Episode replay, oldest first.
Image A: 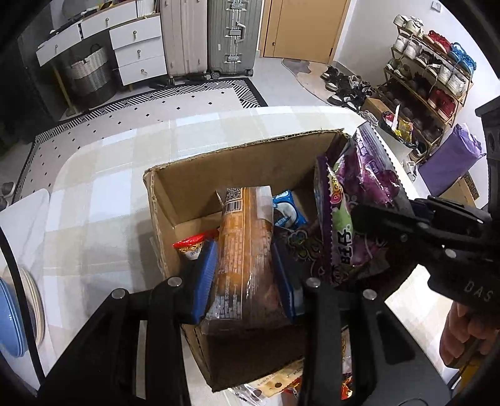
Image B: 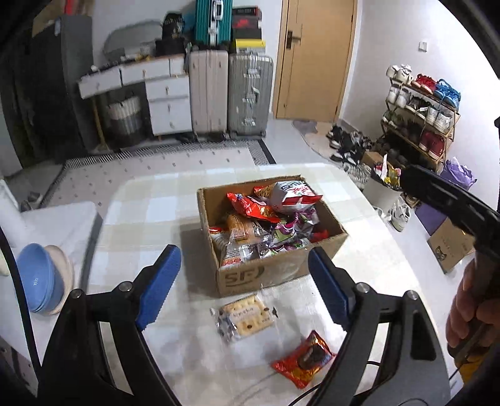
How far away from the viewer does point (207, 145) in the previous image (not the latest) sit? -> 30.4 cm
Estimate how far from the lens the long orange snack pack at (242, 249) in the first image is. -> 11.3 cm
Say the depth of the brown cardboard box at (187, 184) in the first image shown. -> 17.4 cm
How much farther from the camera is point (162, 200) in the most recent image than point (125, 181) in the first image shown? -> 21.3 cm
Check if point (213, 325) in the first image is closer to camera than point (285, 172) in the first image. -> yes
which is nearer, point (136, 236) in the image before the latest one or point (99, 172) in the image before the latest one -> point (136, 236) in the image before the latest one
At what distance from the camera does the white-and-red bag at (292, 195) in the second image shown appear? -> 30.5 cm
